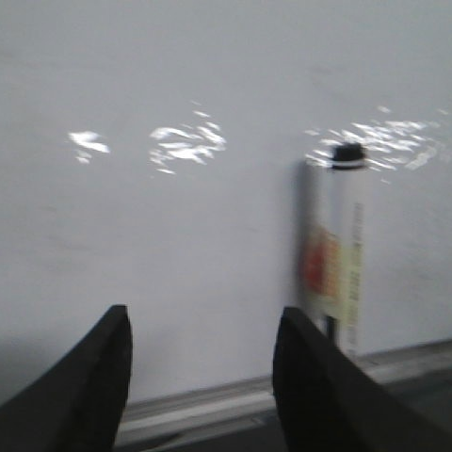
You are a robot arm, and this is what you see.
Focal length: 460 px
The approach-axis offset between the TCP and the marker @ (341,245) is 117 millimetres.
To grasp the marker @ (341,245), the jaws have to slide right.
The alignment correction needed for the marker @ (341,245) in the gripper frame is 70 millimetres right and 29 millimetres down.
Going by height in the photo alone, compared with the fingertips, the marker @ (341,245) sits higher.
